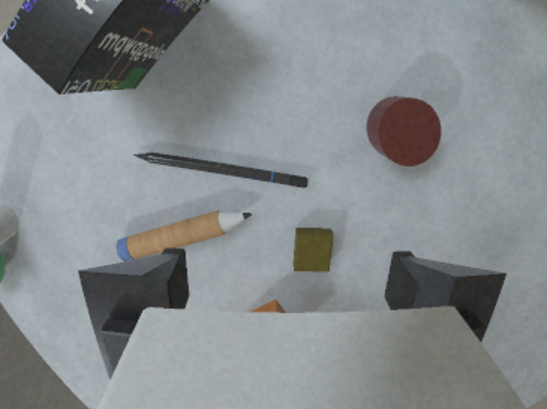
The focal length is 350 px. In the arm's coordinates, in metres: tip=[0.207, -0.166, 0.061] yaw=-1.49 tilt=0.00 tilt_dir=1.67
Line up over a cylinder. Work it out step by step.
Cylinder: pixel (403, 129)
Going straight down, the gripper lands at: (279, 185)
Gap right in the image ≈ 0.075 m
Gap up in the image ≈ 0.046 m
Image right, in the arm's axes = (cos(yaw), sin(yaw)) = (cos(-1.49), sin(-1.49)) = (0.081, -0.997)
Image up, in the arm's axes = (-sin(yaw), cos(yaw)) = (0.997, 0.081)
Move = gap right * image right + gap up * image up = 0.075 * (0.081, -0.997) + 0.046 * (0.997, 0.081) = (0.052, -0.071) m
Target = tip + move = (0.207, -0.166) + (0.052, -0.071) = (0.259, -0.237) m
Length of the move = sqrt(0.052^2 + (-0.071)^2) = 0.088 m
Already lined up (within 0.02 m)? 0.088 >= 0.02, so no
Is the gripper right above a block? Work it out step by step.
Block: pixel (312, 249)
Going straight down, the gripper lands at: (279, 185)
Gap right in the image ≈ 0.025 m
Gap up in the image ≈ -0.041 m
Image right, in the arm's axes = (cos(yaw), sin(yaw)) = (cos(-1.49), sin(-1.49)) = (0.081, -0.997)
Image up, in the arm's axes = (-sin(yaw), cos(yaw)) = (0.997, 0.081)
Move = gap right * image right + gap up * image up = 0.025 * (0.081, -0.997) + (-0.041) * (0.997, 0.081) = (-0.039, -0.028) m
Target = tip + move = (0.207, -0.166) + (-0.039, -0.028) = (0.168, -0.194) m
Length of the move = sqrt((-0.039)^2 + (-0.028)^2) = 0.048 m
Lined up (within 0.02 m)? 0.048 >= 0.02, so no
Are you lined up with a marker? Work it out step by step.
Marker: pixel (179, 234)
Going straight down, the gripper lands at: (279, 185)
Gap right in the image ≈ -0.068 m
Gap up in the image ≈ -0.031 m
Image right, in the arm's axes = (cos(yaw), sin(yaw)) = (cos(-1.49), sin(-1.49)) = (0.081, -0.997)
Image up, in the arm's axes = (-sin(yaw), cos(yaw)) = (0.997, 0.081)
Move = gap right * image right + gap up * image up = -0.068 * (0.081, -0.997) + (-0.031) * (0.997, 0.081) = (-0.036, 0.065) m
Target = tip + move = (0.207, -0.166) + (-0.036, 0.065) = (0.171, -0.101) m
Length of the move = sqrt((-0.036)^2 + 0.065^2) = 0.074 m
Lined up (within 0.02 m)? 0.074 >= 0.02, so no
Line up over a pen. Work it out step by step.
Pen: pixel (225, 168)
Going straight down, the gripper lands at: (279, 185)
Gap right in the image ≈ -0.036 m
Gap up in the image ≈ 0.013 m
Image right, in the arm's axes = (cos(yaw), sin(yaw)) = (cos(-1.49), sin(-1.49)) = (0.081, -0.997)
Image up, in the arm's axes = (-sin(yaw), cos(yaw)) = (0.997, 0.081)
Move = gap right * image right + gap up * image up = -0.036 * (0.081, -0.997) + 0.013 * (0.997, 0.081) = (0.010, 0.037) m
Target = tip + move = (0.207, -0.166) + (0.010, 0.037) = (0.217, -0.129) m
Length of the move = sqrt(0.010^2 + 0.037^2) = 0.038 m
Already lined up (within 0.02 m)? 0.038 >= 0.02, so no
